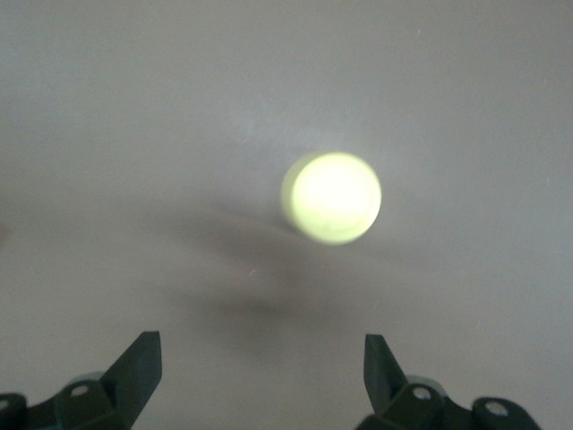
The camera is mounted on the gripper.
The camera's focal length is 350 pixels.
Camera distance of pixel (148, 138)?
Answer:
Pixel (148, 138) sits about 296 mm away.
What's the z-distance of pixel (25, 214) from the camera?
Answer:
Its depth is about 302 mm.
Does the gap between the lens and pixel (284, 307) exceed 400 mm? True or false?
Answer:
false
Calculate the distance from pixel (148, 138) to pixel (284, 307).
Answer:
Somewhere around 188 mm.
Camera-to-pixel (453, 161) range?
Answer:
That's 295 mm.
Give me the depth of pixel (269, 157).
Answer:
296 mm or so.
